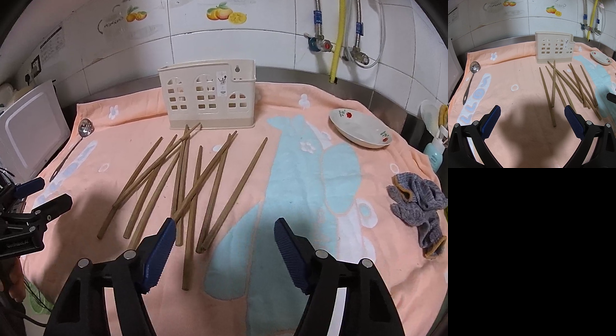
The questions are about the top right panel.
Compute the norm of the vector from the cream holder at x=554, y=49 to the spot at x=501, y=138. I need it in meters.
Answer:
Roughly 0.363 m in a straight line.
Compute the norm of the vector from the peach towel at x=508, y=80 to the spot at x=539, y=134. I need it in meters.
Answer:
Roughly 0.207 m in a straight line.
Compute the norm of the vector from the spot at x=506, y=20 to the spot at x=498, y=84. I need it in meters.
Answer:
Roughly 0.330 m in a straight line.
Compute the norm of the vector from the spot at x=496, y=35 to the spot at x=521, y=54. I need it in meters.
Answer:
Roughly 0.178 m in a straight line.
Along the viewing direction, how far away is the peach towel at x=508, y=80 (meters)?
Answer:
0.280 m.
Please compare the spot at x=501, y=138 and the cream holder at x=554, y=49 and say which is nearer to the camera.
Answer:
The spot at x=501, y=138 is closer.
